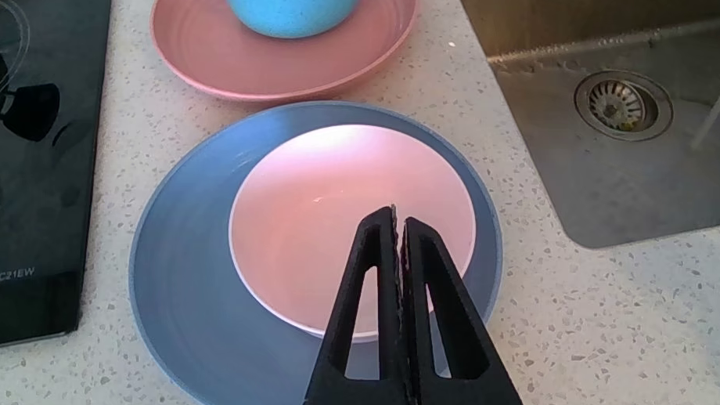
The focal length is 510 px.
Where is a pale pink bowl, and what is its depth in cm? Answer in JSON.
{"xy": [347, 169], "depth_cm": 28.3}
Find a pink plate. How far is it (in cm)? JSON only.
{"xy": [243, 65], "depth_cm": 36.8}
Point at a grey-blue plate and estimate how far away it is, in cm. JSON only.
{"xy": [236, 357], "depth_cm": 25.8}
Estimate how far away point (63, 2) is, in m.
0.411
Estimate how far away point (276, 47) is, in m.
0.375
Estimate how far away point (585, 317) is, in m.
0.270
